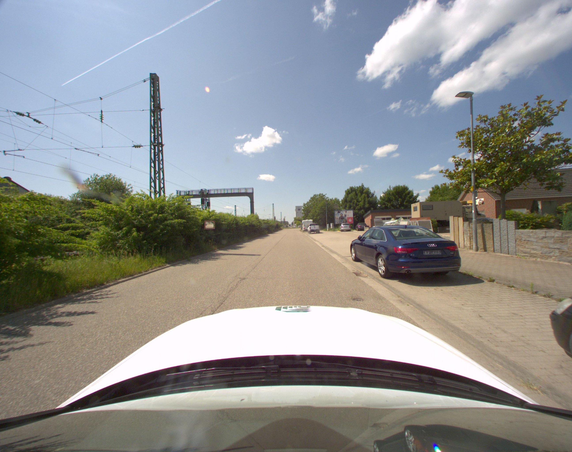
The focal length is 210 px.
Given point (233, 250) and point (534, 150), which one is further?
point (233, 250)

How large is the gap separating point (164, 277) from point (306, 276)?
4.25m

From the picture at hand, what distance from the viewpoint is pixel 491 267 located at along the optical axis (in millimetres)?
6023

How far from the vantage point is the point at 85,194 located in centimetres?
3261

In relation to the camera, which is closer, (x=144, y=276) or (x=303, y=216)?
(x=144, y=276)

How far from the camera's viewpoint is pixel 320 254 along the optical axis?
10.9 metres

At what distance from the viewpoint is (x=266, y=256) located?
35.0ft

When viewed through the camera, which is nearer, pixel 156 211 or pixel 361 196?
pixel 156 211

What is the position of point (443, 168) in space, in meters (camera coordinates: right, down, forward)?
(7.80, -2.80, 10.86)

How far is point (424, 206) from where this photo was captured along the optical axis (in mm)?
25207

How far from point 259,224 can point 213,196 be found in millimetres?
18670

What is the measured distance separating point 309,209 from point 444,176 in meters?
48.1

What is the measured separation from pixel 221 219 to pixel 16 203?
10.9m

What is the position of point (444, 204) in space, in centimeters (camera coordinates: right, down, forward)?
(1650, -209, 2278)

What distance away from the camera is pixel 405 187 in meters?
44.2

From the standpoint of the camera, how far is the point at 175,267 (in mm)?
7990

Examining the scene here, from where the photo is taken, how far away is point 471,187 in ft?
28.7

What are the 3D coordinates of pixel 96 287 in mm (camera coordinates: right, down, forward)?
(-4756, 1528, 5267)

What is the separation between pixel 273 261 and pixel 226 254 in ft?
12.8

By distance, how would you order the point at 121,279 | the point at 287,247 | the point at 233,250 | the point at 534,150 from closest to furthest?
the point at 121,279
the point at 534,150
the point at 233,250
the point at 287,247

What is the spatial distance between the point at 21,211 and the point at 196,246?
24.0ft

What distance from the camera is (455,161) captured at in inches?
374

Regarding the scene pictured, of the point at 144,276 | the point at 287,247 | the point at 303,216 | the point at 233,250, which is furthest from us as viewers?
the point at 303,216
